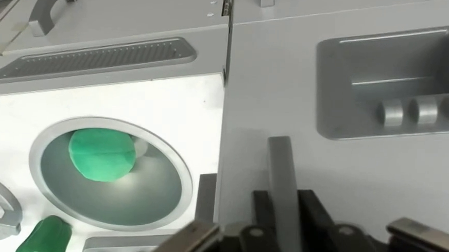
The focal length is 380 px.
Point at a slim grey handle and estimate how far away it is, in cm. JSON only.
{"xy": [41, 24], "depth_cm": 39.0}
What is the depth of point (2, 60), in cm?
35.8
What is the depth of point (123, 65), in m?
0.310
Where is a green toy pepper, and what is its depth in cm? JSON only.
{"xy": [41, 250], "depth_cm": 39.2}
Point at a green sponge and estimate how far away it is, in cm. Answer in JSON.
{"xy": [101, 147], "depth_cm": 35.8}
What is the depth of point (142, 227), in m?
0.425
